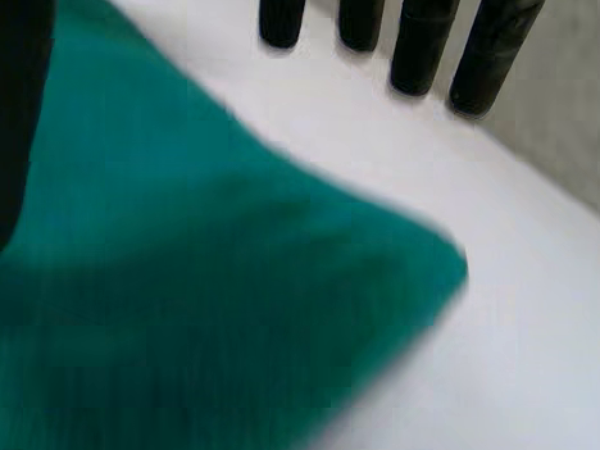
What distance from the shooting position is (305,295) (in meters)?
0.216

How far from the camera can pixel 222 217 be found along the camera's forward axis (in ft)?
0.754

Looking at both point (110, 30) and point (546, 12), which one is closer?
point (110, 30)

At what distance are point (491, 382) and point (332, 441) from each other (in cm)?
10.5

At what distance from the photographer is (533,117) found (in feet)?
2.073

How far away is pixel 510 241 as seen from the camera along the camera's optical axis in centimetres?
39.6

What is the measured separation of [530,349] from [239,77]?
26.7cm

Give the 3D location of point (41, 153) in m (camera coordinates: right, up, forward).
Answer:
(-0.110, 0.031, 0.207)

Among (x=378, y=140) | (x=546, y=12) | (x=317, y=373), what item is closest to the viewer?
(x=317, y=373)

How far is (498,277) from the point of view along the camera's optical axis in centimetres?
33.4

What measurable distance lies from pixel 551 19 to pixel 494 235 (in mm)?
358

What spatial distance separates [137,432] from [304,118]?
0.285m

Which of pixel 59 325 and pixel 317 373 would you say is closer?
pixel 59 325

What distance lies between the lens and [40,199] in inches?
7.41

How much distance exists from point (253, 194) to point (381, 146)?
0.191 metres

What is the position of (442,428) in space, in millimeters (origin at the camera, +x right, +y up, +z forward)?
(56, -80, 202)

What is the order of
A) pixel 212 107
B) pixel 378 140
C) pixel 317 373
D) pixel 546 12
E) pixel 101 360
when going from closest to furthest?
pixel 101 360 < pixel 317 373 < pixel 212 107 < pixel 378 140 < pixel 546 12

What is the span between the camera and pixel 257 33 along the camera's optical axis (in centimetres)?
49.4

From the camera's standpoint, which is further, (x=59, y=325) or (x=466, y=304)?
(x=466, y=304)

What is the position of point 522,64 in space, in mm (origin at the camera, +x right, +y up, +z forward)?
(270, 196, 630)

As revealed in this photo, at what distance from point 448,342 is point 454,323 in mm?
19

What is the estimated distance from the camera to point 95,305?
164mm

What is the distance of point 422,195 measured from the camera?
378mm
